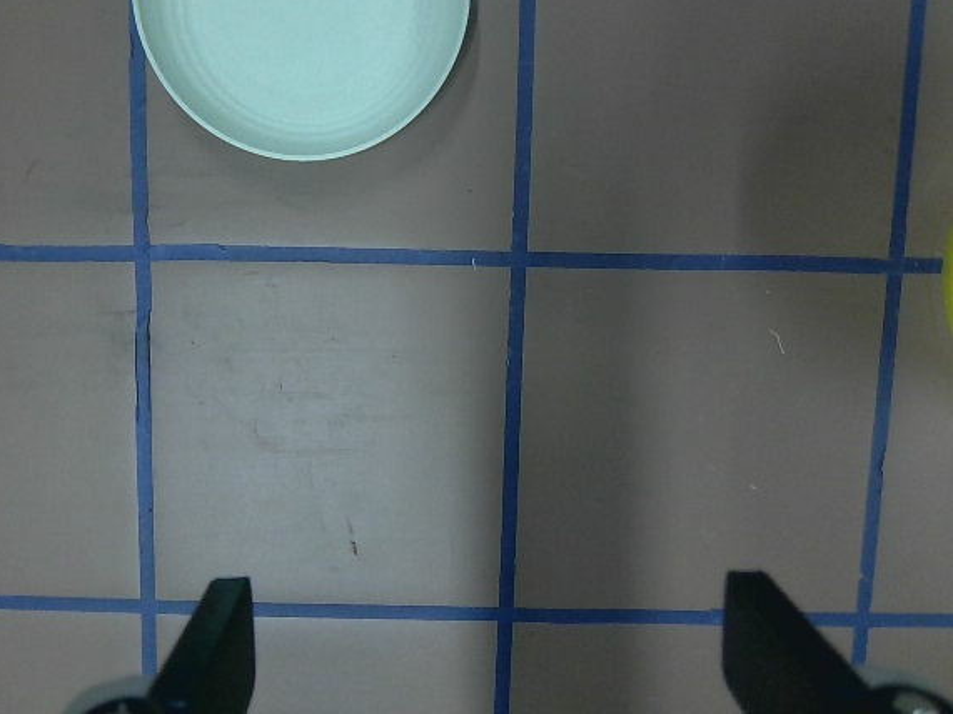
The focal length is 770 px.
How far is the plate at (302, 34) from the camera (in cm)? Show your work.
Real size ≈ 19.1 cm
Opposite edges: (141, 36), (463, 36)
Apparent size = 463 − 141 = 322 px
Depth = focal length × real size ÷ apparent size = 770 × 19.1 ÷ 322 = 45.7 cm
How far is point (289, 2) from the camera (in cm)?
47.4
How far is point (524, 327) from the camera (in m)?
0.500
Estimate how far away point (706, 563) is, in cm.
51.6
